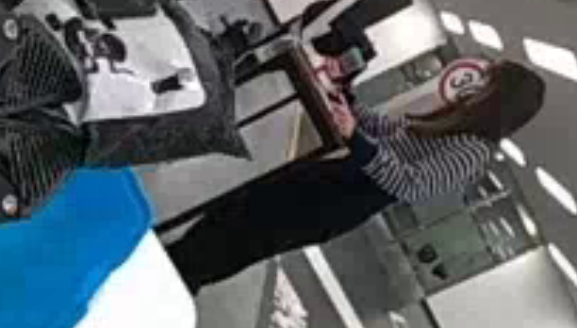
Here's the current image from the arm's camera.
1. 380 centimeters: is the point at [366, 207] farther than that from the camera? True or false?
False
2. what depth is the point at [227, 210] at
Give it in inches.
83.4
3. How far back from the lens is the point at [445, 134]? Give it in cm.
196.0
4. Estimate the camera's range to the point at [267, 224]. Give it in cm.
207.9
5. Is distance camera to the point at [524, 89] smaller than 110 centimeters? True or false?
False
